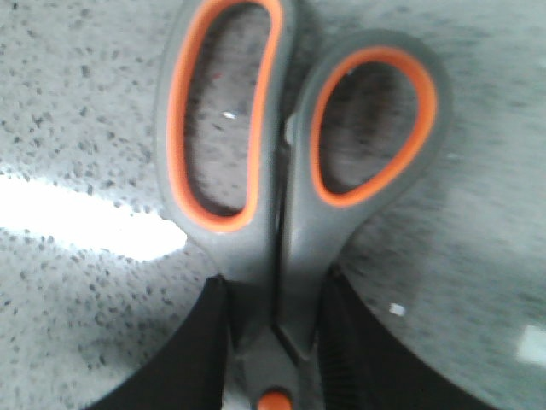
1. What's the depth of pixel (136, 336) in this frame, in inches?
5.1
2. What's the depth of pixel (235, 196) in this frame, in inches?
5.1
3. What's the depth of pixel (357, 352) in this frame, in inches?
3.0
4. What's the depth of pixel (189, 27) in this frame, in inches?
4.6
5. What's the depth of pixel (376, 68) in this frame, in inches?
5.0
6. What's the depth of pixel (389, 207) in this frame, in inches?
5.2
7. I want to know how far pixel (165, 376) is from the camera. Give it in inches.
2.8
